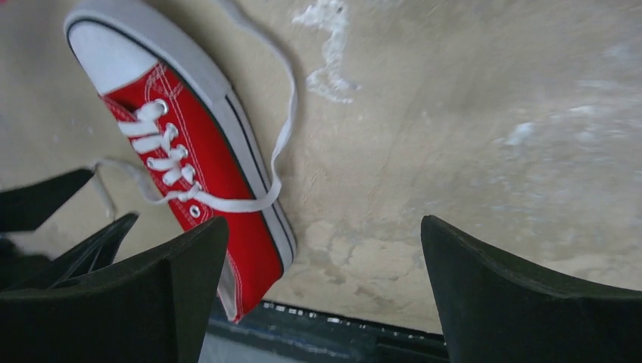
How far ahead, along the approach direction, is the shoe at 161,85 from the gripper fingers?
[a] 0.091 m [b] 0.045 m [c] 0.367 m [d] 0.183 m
[a]
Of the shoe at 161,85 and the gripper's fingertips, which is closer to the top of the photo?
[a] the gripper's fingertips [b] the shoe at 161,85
[b]
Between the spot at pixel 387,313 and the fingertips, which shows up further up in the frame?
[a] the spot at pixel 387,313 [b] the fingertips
[b]
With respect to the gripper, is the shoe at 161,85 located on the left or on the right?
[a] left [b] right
[a]
